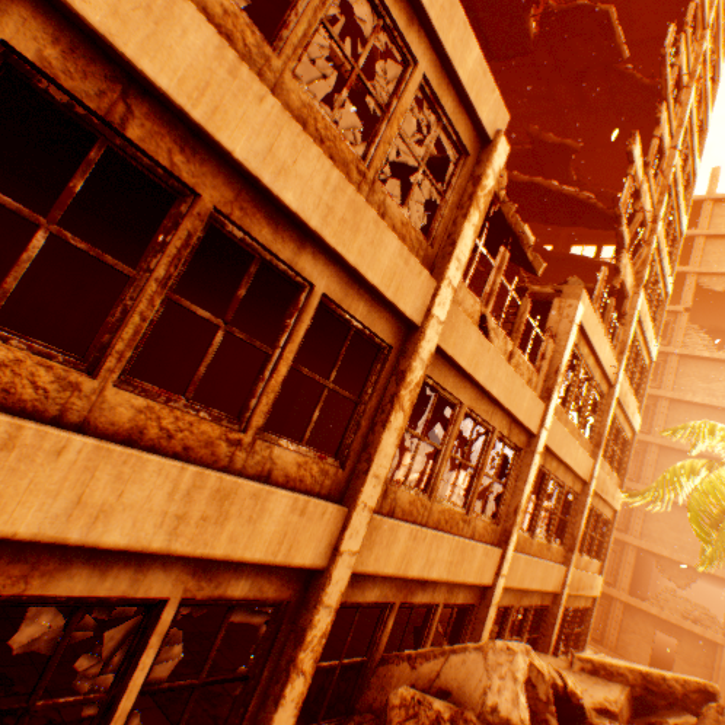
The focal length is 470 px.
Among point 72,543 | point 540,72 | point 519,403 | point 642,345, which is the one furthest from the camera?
point 540,72

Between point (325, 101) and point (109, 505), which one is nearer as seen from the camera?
point (109, 505)

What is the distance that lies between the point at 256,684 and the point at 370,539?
1.82 metres

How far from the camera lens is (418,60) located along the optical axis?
5.23 metres

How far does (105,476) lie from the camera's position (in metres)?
3.44

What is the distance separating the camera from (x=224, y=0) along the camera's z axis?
3541 millimetres

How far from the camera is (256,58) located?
3813 mm

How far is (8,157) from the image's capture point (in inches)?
269

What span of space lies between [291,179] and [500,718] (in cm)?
611

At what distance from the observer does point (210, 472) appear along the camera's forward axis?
4.05 metres

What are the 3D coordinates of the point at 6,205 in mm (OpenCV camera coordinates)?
(-2138, -955, 2929)

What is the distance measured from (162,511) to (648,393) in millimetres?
32537

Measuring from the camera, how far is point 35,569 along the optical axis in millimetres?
3349

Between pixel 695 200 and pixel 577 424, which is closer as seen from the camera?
pixel 577 424

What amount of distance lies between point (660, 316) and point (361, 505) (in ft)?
59.3

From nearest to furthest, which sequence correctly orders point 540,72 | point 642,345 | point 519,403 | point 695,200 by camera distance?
point 519,403, point 642,345, point 540,72, point 695,200

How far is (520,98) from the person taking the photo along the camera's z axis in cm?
1972

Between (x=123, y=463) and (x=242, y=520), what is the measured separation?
128 centimetres

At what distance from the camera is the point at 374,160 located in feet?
16.4

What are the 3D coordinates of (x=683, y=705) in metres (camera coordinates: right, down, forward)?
(6.51, 6.91, 9.34)

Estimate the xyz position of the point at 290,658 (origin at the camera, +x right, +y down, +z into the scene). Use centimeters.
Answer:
(-74, 310, 514)

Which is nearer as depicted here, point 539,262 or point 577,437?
point 539,262

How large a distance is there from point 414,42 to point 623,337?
12028 mm
